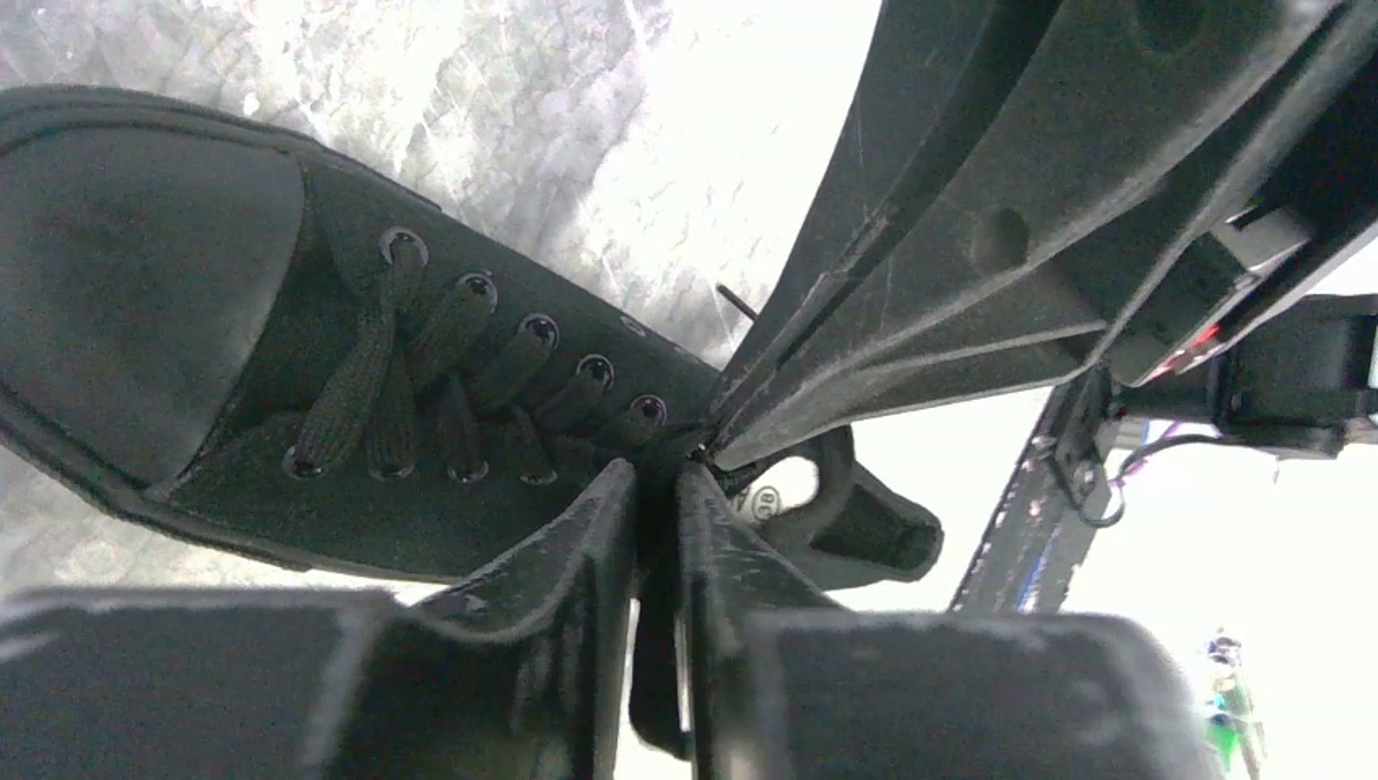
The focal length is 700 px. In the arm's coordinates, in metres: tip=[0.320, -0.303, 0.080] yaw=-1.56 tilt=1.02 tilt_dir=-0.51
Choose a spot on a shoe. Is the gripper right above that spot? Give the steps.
Shoe: at (312, 382)
Spot straight below the gripper: (658, 476)
Gap right in the image ~ -0.061 m
Gap up in the image ~ 0.020 m
Image right, in the arm's axes = (cos(yaw), sin(yaw)) = (cos(-1.56), sin(-1.56)) = (0.011, -1.000)
Image up, in the arm's axes = (-sin(yaw), cos(yaw)) = (1.000, 0.011)
Move = gap right * image right + gap up * image up = -0.061 * (0.011, -1.000) + 0.020 * (1.000, 0.011) = (0.019, 0.061) m
Target = tip + move = (0.320, -0.303) + (0.019, 0.061) = (0.339, -0.242) m
Length of the move = sqrt(0.019**2 + 0.061**2) = 0.064 m
Lined up (within 0.02 m)? 0.064 >= 0.02, so no
